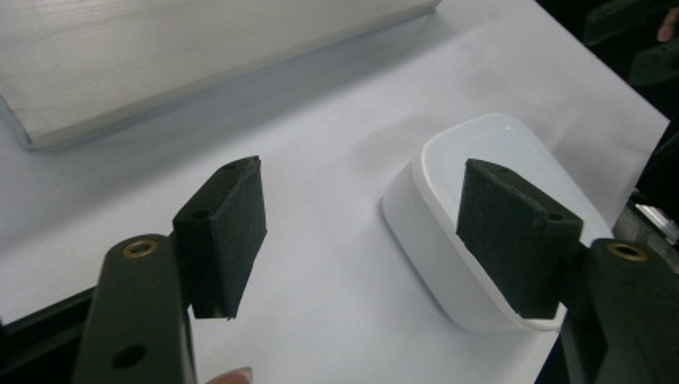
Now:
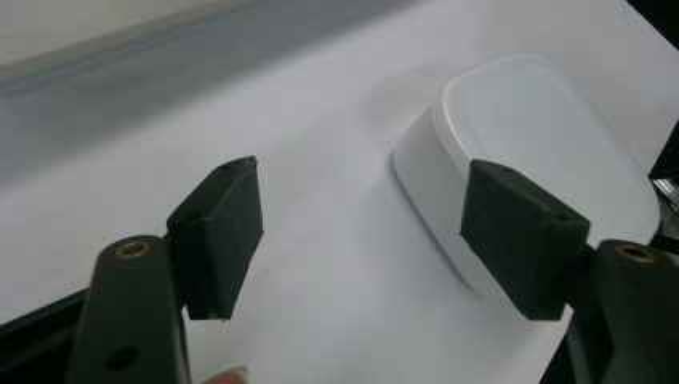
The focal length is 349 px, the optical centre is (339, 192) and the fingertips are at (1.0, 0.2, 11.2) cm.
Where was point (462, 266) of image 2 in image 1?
[445, 301]
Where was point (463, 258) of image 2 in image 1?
[446, 293]
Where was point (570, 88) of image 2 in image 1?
[536, 145]
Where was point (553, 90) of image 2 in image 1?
[521, 146]
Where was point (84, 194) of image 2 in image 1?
[109, 239]
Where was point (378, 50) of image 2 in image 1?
[369, 106]
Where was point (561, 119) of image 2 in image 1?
[528, 171]
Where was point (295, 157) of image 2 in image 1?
[294, 202]
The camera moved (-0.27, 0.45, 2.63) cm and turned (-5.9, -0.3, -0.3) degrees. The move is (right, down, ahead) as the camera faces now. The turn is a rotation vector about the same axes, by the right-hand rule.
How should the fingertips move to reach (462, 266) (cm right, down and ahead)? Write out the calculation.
Match in image 1: (445, 301)
Lens distortion: small
Corrected for the turn = (445, 301) rotated by (5.9, 0.3, 0.3) degrees = (444, 263)
Shift in x = 444 − 462 = -18 px
Pixels from centre = 444 − 339 = 105 px
Depth = (focal length × move right − pixels from centre × move ahead) / shift = (349 × (-0.27) − 105 × 2.63) / (-18) = (-94.23 − 276.15) / (-18) = -370.38 / (-18) = 20.6 cm
Right of the camera = (x − centre x) × depth / focal length = (462 − 339) × 20.6 / 349 = 7.3 cm
Down from the camera = (y − centre y) × depth / focal length = (266 − 192) × 20.6 / 349 = 4.4 cm
Offset = (right, down, depth) − fingertips = (7.3, 4.4, 20.6) − (1.0, 0.2, 11.2) = (6.3, 4.2, 9.4) cm
Between the fingers? no
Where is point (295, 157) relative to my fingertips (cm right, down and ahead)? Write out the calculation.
Match in image 1: (294, 202)
Lens distortion: small
Corrected for the turn = (294, 202) rotated by (5.9, 0.3, 0.3) degrees = (296, 166)
Shift in y = 166 − 157 = 9 px, too small to triangulate
Depth by eye ≈ 19.9 cm
Right of the camera = (x − centre x) × depth / focal length = (295 − 339) × 19.9 / 349 = -2.5 cm
Down from the camera = (y − centre y) × depth / focal length = (157 − 192) × 19.9 / 349 = -2.0 cm
Offset = (right, down, depth) − fingertips = (-2.5, -2.0, 19.9) − (1.0, 0.2, 11.2) = (-3.5, -2.2, 8.7) cm
Between the fingers? no
